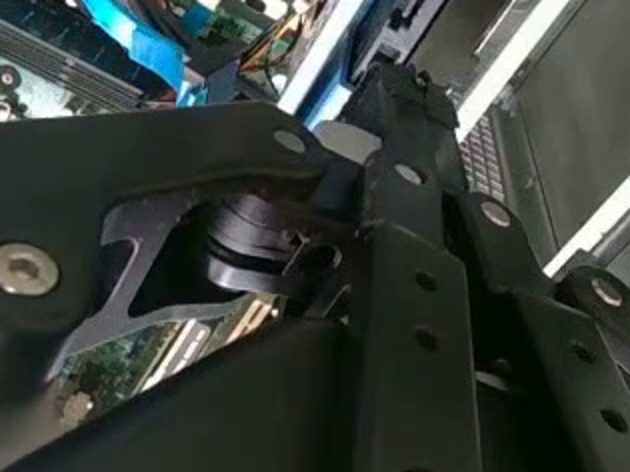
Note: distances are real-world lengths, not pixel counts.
A straight line from pixel 369,437 to pixel 213,1 would be 9.4 inches long.
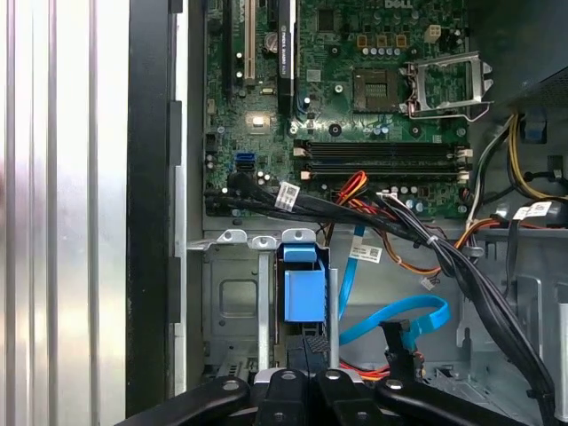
A straight line from pixel 440,313 to pixel 549,395 would be 4.0 inches long.
